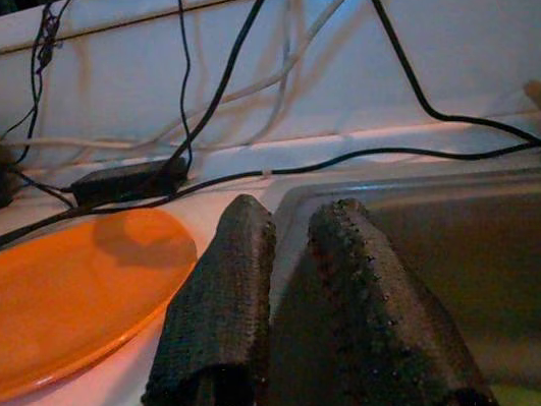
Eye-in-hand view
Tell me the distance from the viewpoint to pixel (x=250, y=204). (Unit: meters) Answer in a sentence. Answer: Its depth is about 0.093 m.
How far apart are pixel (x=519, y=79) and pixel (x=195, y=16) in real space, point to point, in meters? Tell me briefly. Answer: roughly 0.333 m
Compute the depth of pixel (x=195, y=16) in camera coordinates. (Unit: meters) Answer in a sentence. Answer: I'd say 0.427 m.
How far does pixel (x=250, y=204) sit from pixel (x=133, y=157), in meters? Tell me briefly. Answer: Looks like 0.455 m.
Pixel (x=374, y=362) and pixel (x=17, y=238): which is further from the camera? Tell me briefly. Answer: Probably pixel (x=17, y=238).
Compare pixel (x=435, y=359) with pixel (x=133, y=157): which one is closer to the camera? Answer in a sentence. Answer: Pretty sure it's pixel (x=435, y=359).
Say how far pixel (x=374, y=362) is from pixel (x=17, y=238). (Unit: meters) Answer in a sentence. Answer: I'd say 0.463 m.
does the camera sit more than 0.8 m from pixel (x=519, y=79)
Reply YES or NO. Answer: NO
